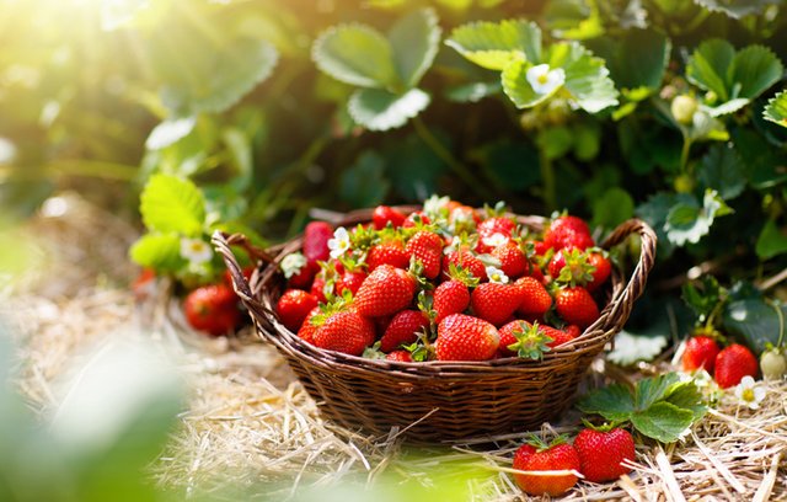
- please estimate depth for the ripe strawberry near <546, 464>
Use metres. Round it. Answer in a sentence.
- It's about 0.63 m away.
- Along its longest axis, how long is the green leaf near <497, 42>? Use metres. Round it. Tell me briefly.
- 0.06 m end to end.
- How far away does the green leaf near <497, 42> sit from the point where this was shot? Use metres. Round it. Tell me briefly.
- Somewhere near 0.80 m.
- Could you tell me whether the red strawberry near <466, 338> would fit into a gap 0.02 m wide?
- no
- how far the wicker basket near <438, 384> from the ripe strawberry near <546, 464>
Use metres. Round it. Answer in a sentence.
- They're about 0.07 m apart.
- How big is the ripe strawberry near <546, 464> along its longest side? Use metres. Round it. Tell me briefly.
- 0.04 m, roughly.
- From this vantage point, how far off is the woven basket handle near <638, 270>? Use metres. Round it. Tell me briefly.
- Looks like 0.68 m.
